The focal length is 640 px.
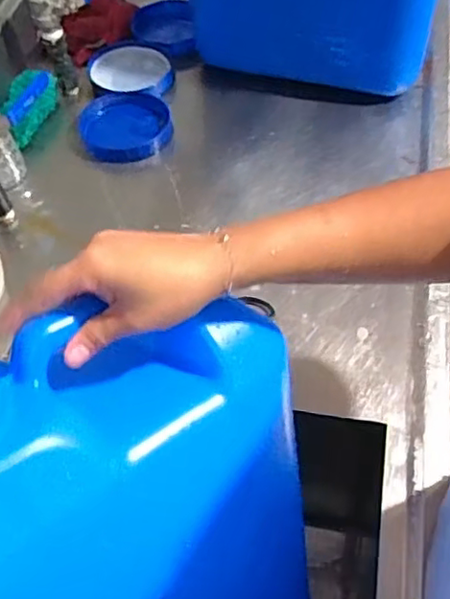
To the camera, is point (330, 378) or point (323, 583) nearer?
point (330, 378)

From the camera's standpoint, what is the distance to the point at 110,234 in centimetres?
41.8

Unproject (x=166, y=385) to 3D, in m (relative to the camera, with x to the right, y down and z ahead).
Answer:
(-0.041, 0.061, 0.452)

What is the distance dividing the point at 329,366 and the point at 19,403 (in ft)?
1.141

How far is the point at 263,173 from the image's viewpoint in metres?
0.826

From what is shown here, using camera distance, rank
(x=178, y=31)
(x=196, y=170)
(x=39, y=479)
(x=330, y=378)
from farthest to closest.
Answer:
(x=178, y=31)
(x=196, y=170)
(x=330, y=378)
(x=39, y=479)

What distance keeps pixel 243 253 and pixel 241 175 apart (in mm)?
429

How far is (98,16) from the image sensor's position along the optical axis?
0.997 metres

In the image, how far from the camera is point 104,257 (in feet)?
1.327

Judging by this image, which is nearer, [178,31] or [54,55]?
[54,55]

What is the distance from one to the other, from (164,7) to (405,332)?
657mm

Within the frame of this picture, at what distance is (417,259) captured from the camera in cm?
43.4

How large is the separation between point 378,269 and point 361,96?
51.9 cm

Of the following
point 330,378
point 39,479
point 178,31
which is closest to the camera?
point 39,479

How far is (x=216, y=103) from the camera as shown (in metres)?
0.896

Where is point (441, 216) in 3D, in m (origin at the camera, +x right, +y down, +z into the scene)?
(0.147, -0.057, 0.428)

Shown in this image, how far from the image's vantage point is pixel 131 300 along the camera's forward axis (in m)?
0.408

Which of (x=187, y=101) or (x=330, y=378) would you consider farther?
(x=187, y=101)

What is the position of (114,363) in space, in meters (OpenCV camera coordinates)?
(-0.079, 0.046, 0.464)

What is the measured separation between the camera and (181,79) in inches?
36.31

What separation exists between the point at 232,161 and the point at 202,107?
110 mm

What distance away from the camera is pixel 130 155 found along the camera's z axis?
83.5 centimetres

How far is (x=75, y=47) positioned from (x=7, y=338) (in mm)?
594
